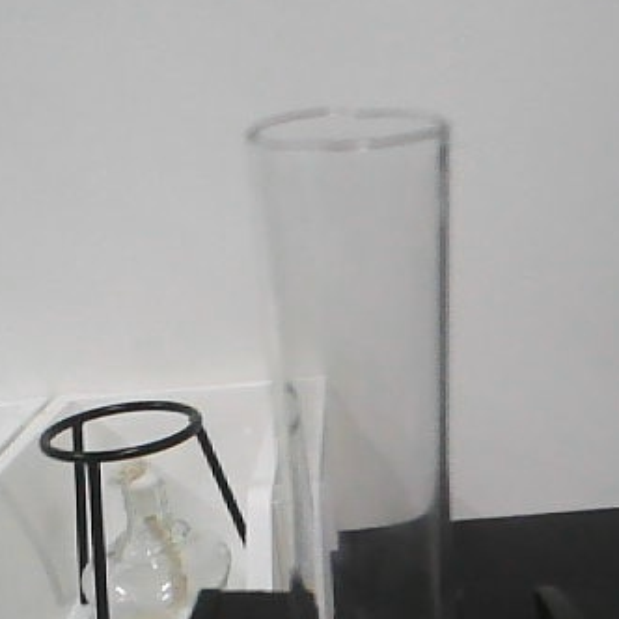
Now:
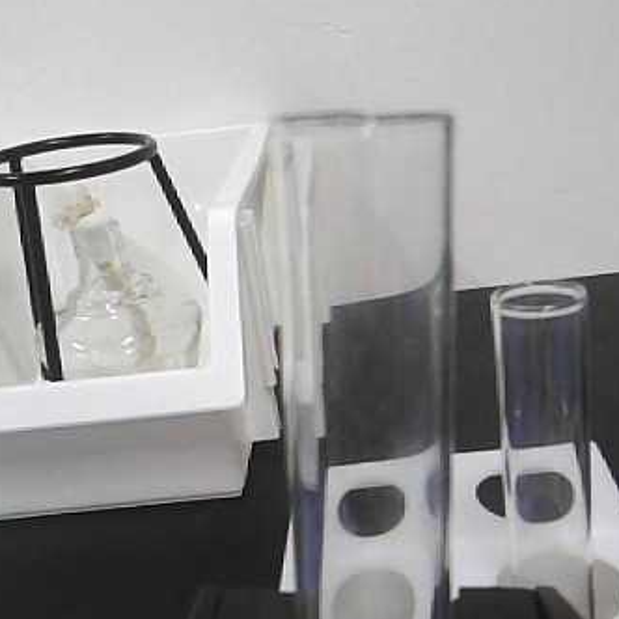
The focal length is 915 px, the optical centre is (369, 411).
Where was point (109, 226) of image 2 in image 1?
[156, 486]
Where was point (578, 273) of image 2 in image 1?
[567, 508]
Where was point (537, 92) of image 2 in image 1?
[528, 357]
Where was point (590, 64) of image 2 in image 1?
[573, 336]
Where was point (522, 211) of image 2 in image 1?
[516, 454]
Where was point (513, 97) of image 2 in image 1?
[507, 361]
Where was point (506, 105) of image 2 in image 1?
[500, 366]
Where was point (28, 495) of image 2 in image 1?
out of view
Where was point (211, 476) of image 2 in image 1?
out of view
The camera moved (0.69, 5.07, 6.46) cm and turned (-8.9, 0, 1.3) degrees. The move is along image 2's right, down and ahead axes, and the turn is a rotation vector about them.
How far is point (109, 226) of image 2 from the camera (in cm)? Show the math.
Same point in image 1: (156, 486)
Lens distortion: small
With the camera's turn undone = (156, 486) rotated by (8.9, 0, -1.3) degrees = (156, 348)
Shift in y = 348 − 226 = 122 px
Pixels from centre = 348 − 411 = -63 px
Depth = (focal length × move down − pixels from centre × move ahead) ÷ shift = (915 × 5.07 − (-63) × 6.46) ÷ 122 = (4639.05 − (-406.98)) ÷ 122 = 5046.03 ÷ 122 = 41.4 cm
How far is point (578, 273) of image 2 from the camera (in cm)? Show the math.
Same point in image 1: (567, 508)
Lens distortion: small
With the camera's turn undone = (567, 508) rotated by (8.9, 0, -1.3) degrees = (567, 361)
Shift in y = 361 − 273 = 88 px
Pixels from centre = 361 − 411 = -50 px
Depth = (focal length × move down − pixels from centre × move ahead) ÷ shift = (915 × 5.07 − (-50) × 6.46) ÷ 88 = (4639.05 − (-323)) ÷ 88 = 4962.05 ÷ 88 = 56.4 cm
